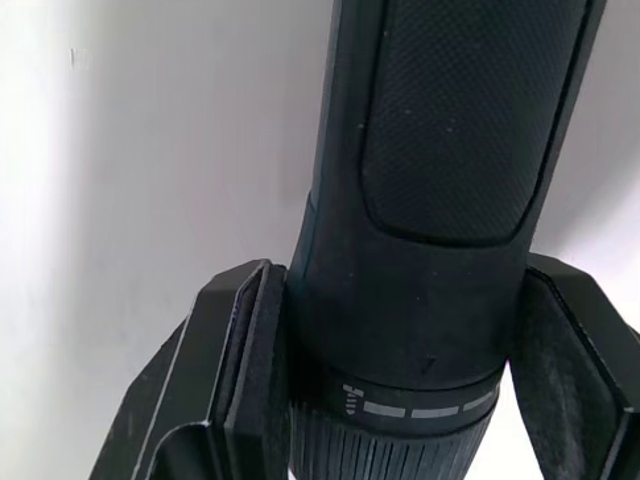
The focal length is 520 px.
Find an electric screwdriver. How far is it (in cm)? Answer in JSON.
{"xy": [465, 27], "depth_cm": 5.9}
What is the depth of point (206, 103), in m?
0.104
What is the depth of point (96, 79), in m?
0.107
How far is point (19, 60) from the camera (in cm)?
10.9
